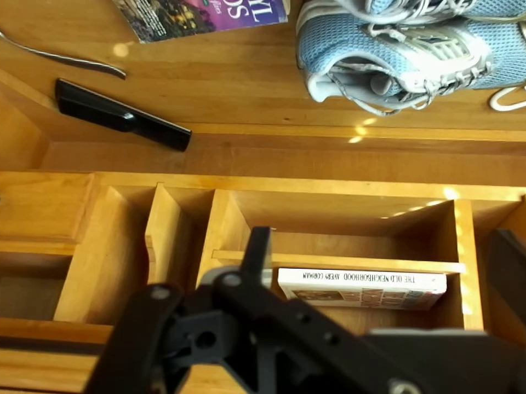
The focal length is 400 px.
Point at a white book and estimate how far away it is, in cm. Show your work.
Pixel: (329, 288)
Edge pixels: (280, 286), (444, 292)
Size in the image = sqrt((444 - 280)^2 + (292 - 286)^2) = 164 px
Actual size: about 17.7 cm
Depth = focal length * actual size / size in the image = 400 * 17.7 / 164 = 43.2 cm
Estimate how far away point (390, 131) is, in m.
0.608
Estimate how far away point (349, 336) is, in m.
0.086
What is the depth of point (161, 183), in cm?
47.9
